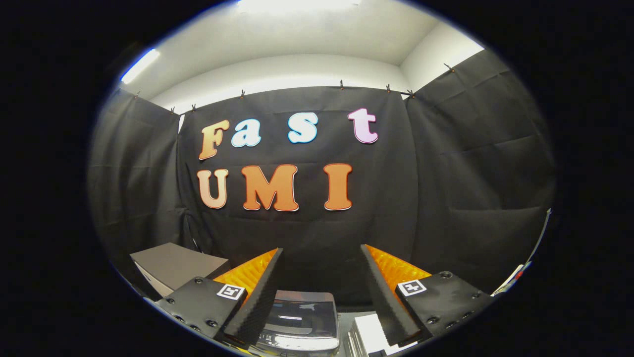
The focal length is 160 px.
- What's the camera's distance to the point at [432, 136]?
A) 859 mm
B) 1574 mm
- A)
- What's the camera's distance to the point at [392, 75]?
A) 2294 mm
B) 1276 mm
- B)
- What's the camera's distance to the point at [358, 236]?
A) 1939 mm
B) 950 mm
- B)
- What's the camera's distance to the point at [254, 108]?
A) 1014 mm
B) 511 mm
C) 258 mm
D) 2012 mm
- A)
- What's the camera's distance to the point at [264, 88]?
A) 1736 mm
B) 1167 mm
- B)
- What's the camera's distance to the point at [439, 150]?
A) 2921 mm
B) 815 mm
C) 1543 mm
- B)
